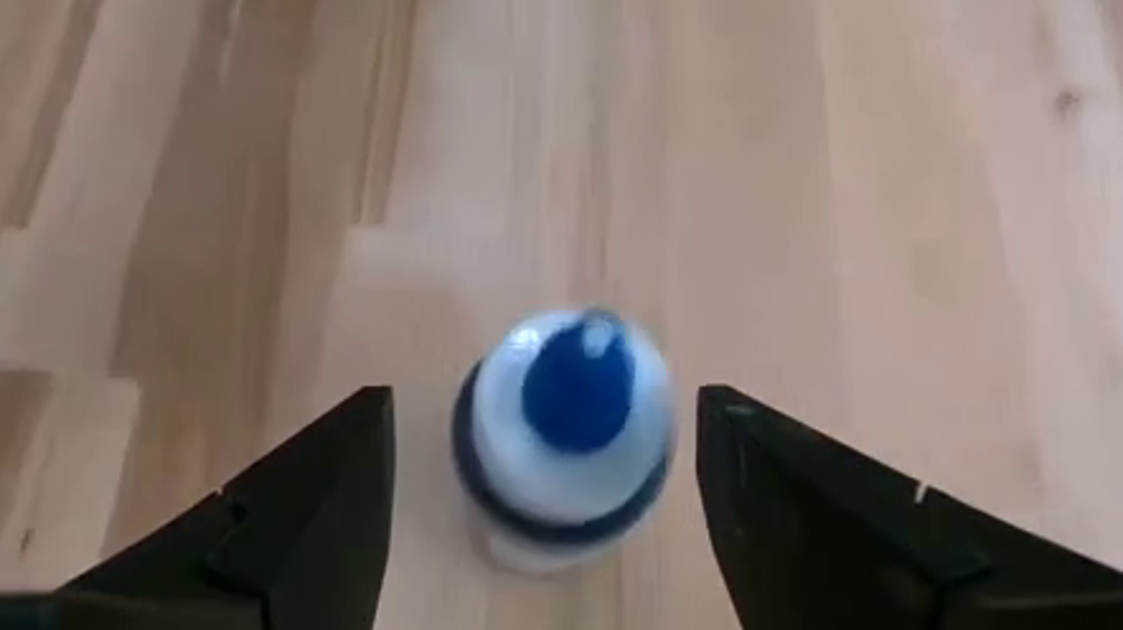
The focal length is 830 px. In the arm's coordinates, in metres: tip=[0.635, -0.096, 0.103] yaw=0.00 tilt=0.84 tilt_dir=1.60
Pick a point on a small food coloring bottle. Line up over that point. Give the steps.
Small food coloring bottle: at (570, 443)
Going straight down, the gripper lands at: (555, 416)
Error right in the image ≈ 0.002 m
Error up in the image ≈ -0.004 m
Image right, in the arm's axes = (cos(yaw), sin(yaw)) = (cos(0.00), sin(0.00)) = (1.000, 0.000)
Image up, in the arm's axes = (-sin(yaw), cos(yaw)) = (0.000, 1.000)
Move = error right * image right + error up * image up = 0.002 * (1.000, 0.000) + (-0.004) * (0.000, 1.000) = (0.002, -0.004) m
Target = tip + move = (0.635, -0.096) + (0.002, -0.004) = (0.637, -0.100) m
Distance to move = sqrt(0.002^2 + (-0.004)^2) = 0.004 m
Already lined up (within 0.02 m)? 0.004 < 0.02, so yes
